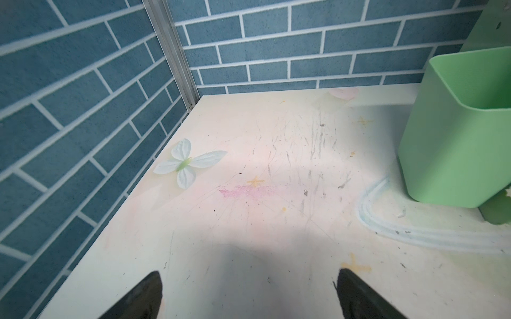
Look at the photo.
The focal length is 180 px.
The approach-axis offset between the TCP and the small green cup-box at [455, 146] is 2.5 in.
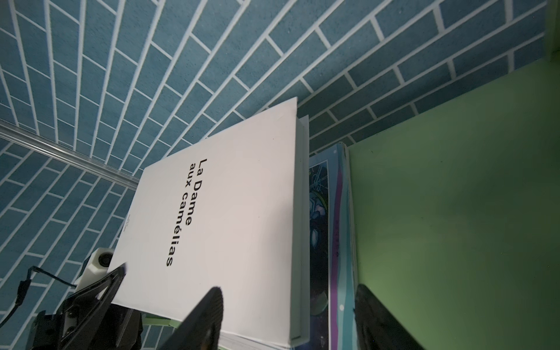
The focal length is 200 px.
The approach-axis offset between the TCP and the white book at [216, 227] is 2.9 in.
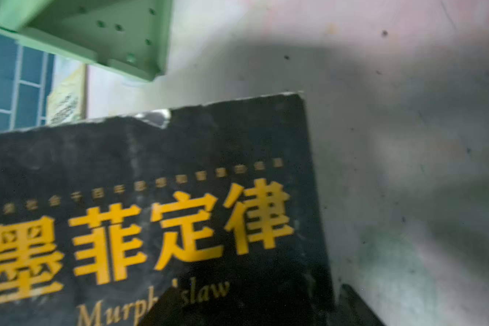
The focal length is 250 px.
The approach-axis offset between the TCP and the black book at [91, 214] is 0.2 in.
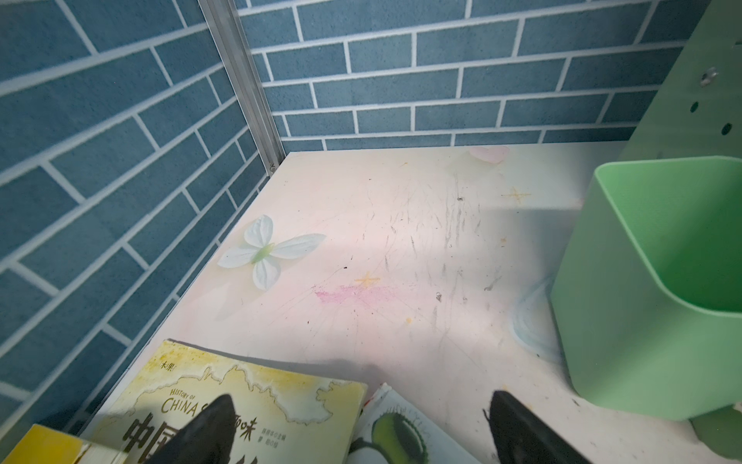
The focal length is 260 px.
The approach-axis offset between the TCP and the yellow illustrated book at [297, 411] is 1.9 in.
